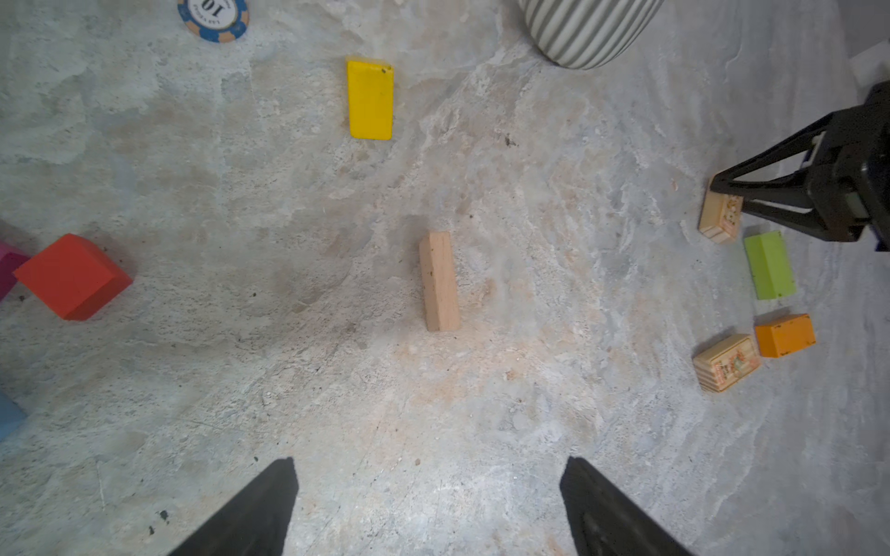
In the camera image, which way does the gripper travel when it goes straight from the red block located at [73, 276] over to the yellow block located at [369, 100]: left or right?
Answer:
Right
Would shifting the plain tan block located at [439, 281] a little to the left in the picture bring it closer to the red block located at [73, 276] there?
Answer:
Yes
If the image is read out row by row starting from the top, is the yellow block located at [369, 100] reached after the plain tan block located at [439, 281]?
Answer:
No
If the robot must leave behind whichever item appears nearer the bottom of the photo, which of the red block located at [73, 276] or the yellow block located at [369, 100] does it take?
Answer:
The yellow block
